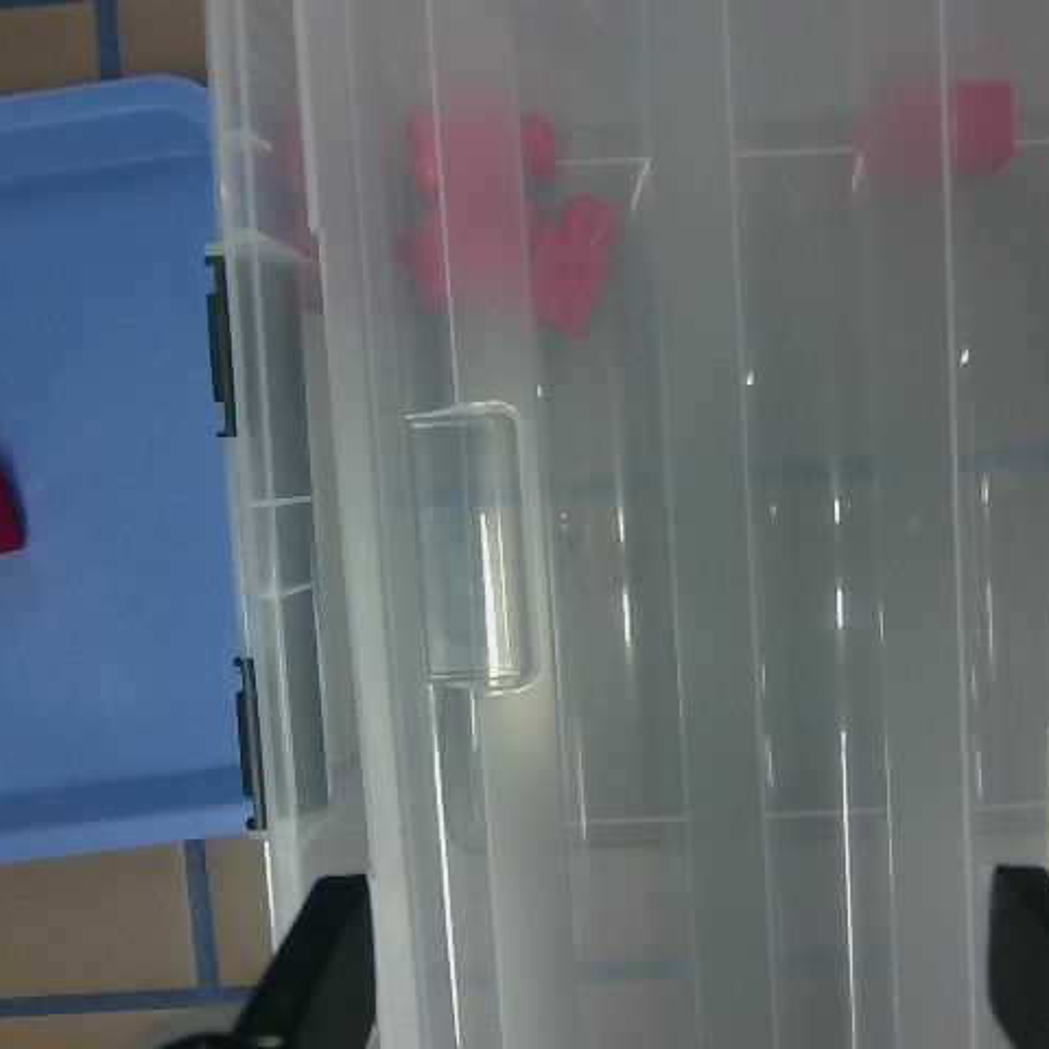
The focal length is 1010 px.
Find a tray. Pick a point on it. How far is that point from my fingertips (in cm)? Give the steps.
Where the fingertips would meet: pixel (674, 892), depth ≈ 16.0 cm
Tray: pixel (68, 680), depth ≈ 47.8 cm
Ahead = object depth − fingertip depth = 47.8 − 16.0 = 31.8 cm
Right of the fingertips ≈ -26.1 cm
Down from the fingertips ≈ 1.4 cm
Total distance = √(ahead² + right² + down²) = √(31.8² + (-26.1)² + 1.4²) = 41.2 cm
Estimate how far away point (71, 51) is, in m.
0.453
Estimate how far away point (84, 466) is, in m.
0.469
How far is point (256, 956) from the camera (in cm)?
49.0
